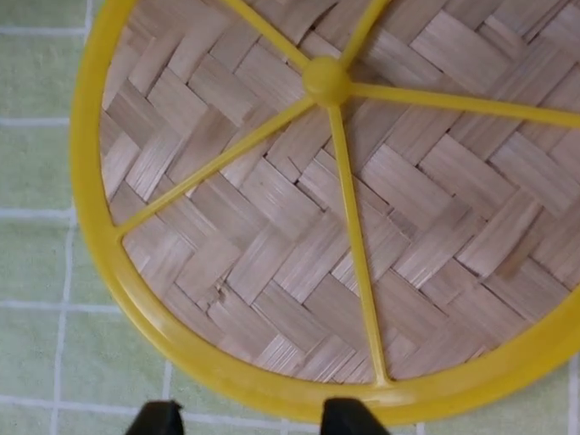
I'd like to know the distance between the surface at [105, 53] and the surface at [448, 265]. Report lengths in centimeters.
16 cm
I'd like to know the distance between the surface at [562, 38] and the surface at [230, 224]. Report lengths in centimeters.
12 cm
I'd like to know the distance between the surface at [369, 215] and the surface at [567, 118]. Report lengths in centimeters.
7 cm
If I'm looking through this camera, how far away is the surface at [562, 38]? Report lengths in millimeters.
259 mm
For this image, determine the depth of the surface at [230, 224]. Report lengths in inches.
11 in
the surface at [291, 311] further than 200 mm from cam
yes
